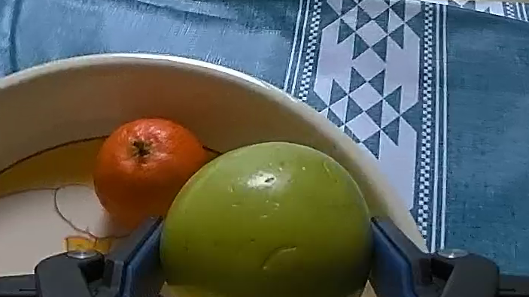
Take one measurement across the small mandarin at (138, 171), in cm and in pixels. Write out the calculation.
Real size ≈ 4.0 cm
Opposite edges: (105, 211), (179, 123)
Size in the image = √((179 − 105)² + (211 − 123)²) = 115 px
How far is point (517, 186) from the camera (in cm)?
20.4
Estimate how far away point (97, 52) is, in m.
0.254
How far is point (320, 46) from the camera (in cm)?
25.7
